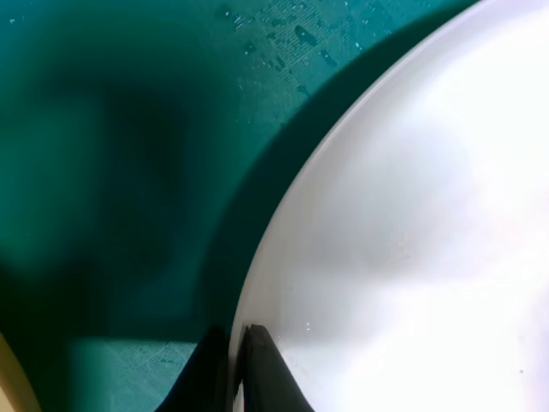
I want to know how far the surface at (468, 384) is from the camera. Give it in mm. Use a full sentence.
Relative to the camera, the surface at (468, 384) sits at a depth of 117 millimeters.

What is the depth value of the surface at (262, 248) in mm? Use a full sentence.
Seen from the camera, the surface at (262, 248) lies at a depth of 93 millimeters.

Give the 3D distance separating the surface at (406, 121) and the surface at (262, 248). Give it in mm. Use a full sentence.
A straight line from the surface at (406, 121) to the surface at (262, 248) would be 44 millimeters long.

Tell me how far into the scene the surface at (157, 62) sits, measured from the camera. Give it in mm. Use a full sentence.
The camera sees the surface at (157, 62) at a depth of 80 millimeters.

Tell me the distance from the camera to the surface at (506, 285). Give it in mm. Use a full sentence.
The surface at (506, 285) lies at roughly 111 millimeters from the camera.

